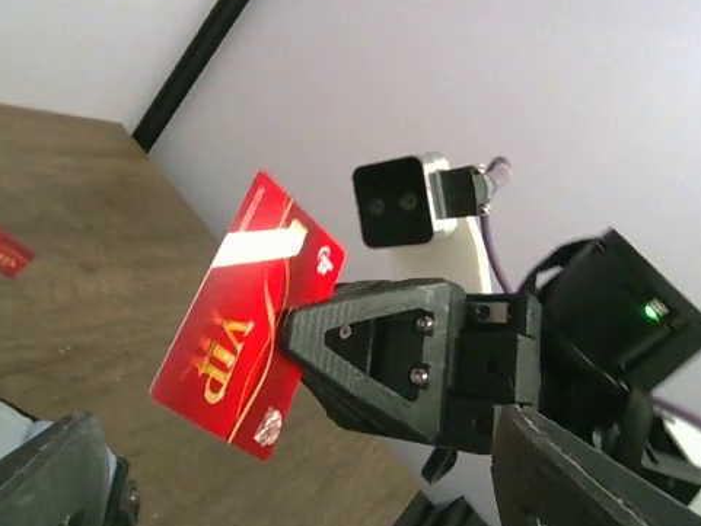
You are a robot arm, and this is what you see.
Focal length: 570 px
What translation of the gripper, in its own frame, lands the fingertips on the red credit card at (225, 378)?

Left: 2.3 cm, down: 4.3 cm, forward: 7.1 cm

